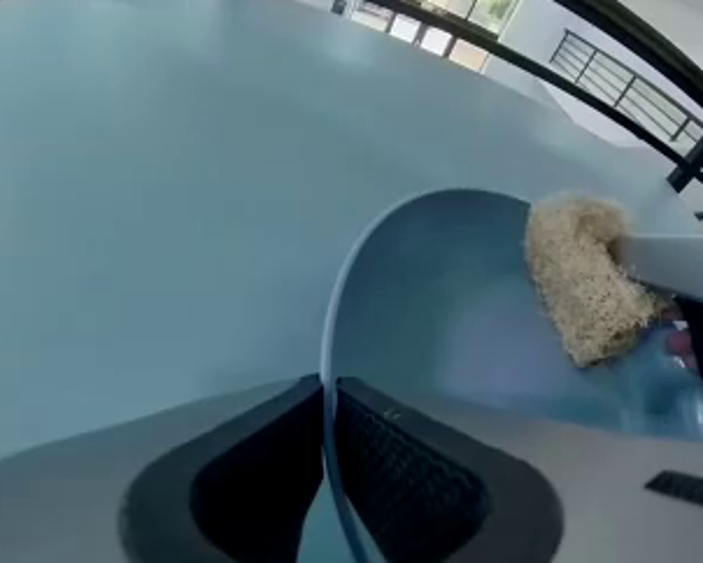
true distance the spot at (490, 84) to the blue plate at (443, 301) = 21 inches
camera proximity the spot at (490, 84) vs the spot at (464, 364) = the spot at (464, 364)
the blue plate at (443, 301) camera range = 7 inches
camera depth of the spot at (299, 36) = 14 inches
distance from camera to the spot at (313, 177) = 8 inches
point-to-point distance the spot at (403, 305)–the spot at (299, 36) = 15 inches
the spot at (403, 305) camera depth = 6 inches
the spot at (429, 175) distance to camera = 10 inches
